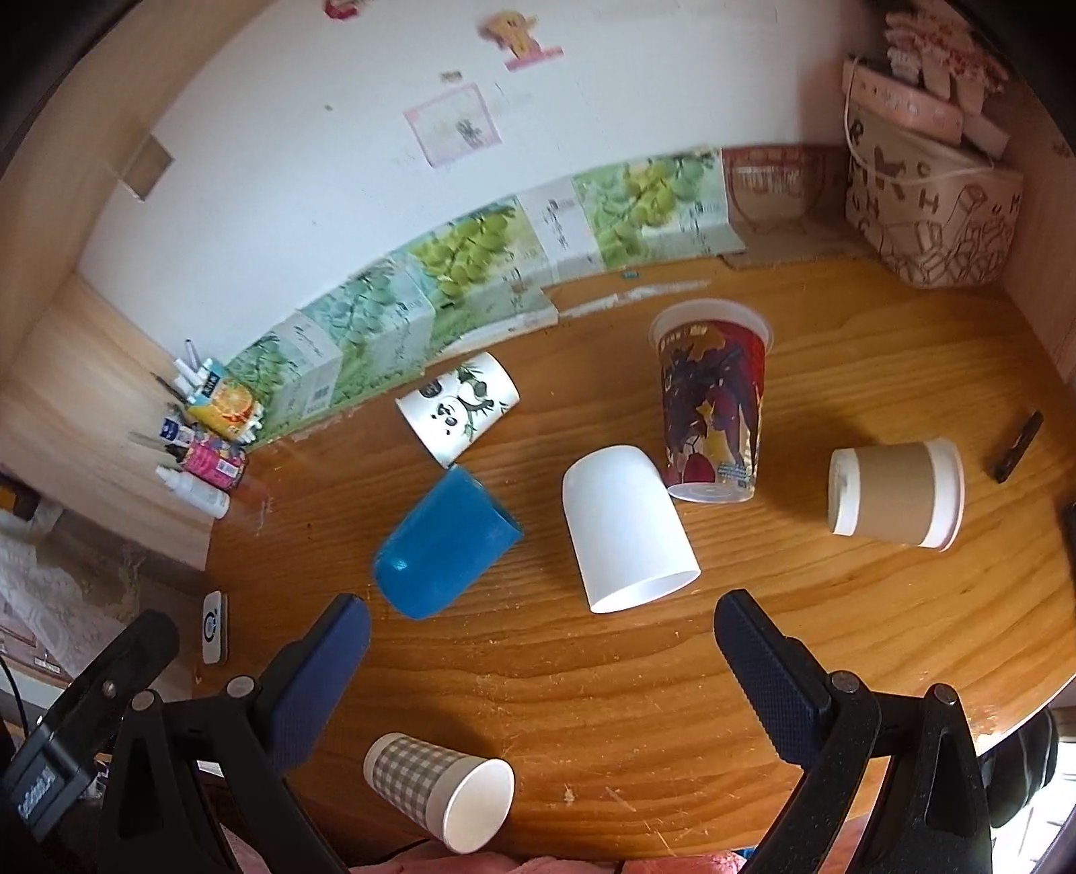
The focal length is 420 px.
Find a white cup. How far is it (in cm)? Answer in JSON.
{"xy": [626, 532], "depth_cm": 22.0}
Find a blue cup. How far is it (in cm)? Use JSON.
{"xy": [444, 543], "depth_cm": 25.8}
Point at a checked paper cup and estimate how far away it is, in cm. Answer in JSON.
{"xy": [441, 790], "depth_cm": 17.4}
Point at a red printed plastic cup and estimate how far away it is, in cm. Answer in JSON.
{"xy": [713, 411], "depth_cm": 21.8}
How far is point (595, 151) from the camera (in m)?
0.301
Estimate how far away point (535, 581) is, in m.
0.281
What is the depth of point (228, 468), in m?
0.479
